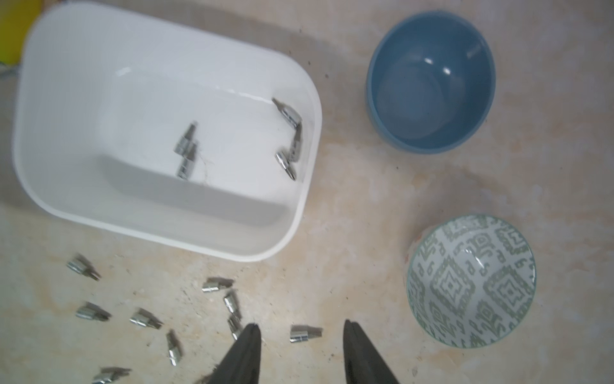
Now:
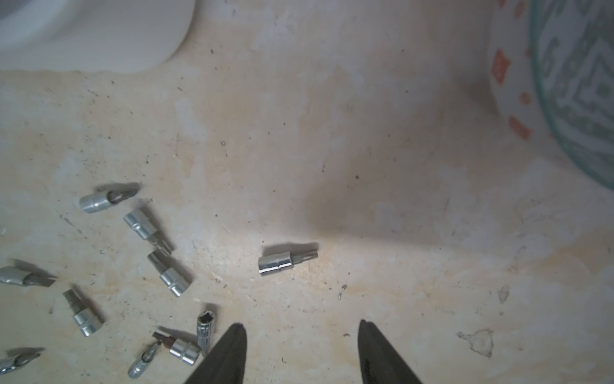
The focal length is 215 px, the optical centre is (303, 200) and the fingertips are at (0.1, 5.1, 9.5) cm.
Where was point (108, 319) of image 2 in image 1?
[185, 354]
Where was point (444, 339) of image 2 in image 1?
out of view
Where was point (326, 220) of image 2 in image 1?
[328, 317]
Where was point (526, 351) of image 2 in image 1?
out of view
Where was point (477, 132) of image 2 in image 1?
[403, 288]
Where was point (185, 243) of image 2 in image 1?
[249, 316]
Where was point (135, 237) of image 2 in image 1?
[222, 309]
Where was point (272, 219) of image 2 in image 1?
[300, 311]
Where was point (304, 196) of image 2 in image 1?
[319, 302]
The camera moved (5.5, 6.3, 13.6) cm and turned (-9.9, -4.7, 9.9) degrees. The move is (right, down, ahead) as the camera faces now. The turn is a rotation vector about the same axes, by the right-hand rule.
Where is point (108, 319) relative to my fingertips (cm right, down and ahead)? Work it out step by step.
Same point in image 1: (185, 354)
Lens distortion: small
Without the rotation = (185, 354) rotated by (9.9, 4.7, -9.9) degrees = (239, 313)
Parallax in x = 239 - 108 = 131 px
Pixels from centre = 239 - 303 = -64 px
Depth = (focal length · move right - pixels from centre · move ahead) / parallax = (215 · 5.5 - (-64) · 13.6) / 131 = (1182.5 - (-870.4)) / 131 = 2052.9 / 131 = 15.7 cm
Right of the camera ≈ -14.3 cm
Down from the camera ≈ 8.1 cm
Offset = (right, down, depth) - fingertips = (-14.3, 8.1, 15.7) - (0.1, 5.1, 9.5) = (-14.4, 3.0, 6.2) cm
Between the fingers? no
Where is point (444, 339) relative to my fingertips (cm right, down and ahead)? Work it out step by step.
Same point in image 1: out of view, so can't triangulate
Depth ≈ 15.0 cm
Right of the camera ≈ 9.9 cm
Down from the camera ≈ 9.0 cm
Offset = (right, down, depth) - fingertips = (9.9, 9.0, 15.0) - (0.1, 5.1, 9.5) = (9.8, 3.9, 5.5) cm
Between the fingers? no
